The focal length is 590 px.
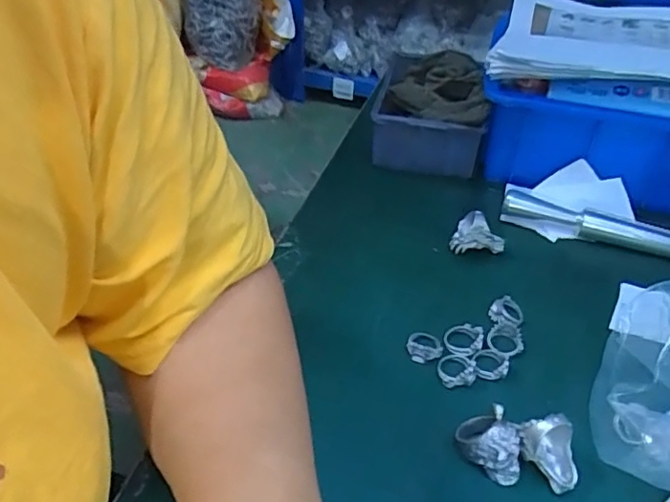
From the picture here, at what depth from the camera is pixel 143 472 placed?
11.67 inches

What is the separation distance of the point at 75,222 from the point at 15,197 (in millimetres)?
27

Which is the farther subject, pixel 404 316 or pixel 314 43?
pixel 314 43

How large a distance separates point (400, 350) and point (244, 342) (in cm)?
12.2

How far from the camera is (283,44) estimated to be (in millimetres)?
2385

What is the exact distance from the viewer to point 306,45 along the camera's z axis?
8.636 feet

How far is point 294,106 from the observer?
2464mm

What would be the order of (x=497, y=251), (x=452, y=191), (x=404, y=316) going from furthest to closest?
(x=452, y=191) → (x=497, y=251) → (x=404, y=316)

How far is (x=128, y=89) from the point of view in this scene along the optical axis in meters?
0.190

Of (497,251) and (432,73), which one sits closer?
(497,251)

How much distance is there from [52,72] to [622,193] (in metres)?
0.440

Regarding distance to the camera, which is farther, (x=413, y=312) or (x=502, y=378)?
(x=413, y=312)

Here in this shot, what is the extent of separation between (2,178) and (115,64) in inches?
1.87

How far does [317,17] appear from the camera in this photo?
8.612 feet

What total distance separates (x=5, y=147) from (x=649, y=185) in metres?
0.454

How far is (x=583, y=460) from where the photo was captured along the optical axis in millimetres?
301

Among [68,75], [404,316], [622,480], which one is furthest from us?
[404,316]

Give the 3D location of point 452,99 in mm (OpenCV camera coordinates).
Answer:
(104, -133, 515)

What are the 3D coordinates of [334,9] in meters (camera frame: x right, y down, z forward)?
(0.000, -1.102, 2.684)

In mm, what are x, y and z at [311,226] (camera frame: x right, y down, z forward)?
(-18, -19, 462)

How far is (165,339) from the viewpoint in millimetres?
258

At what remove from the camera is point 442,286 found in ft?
1.325
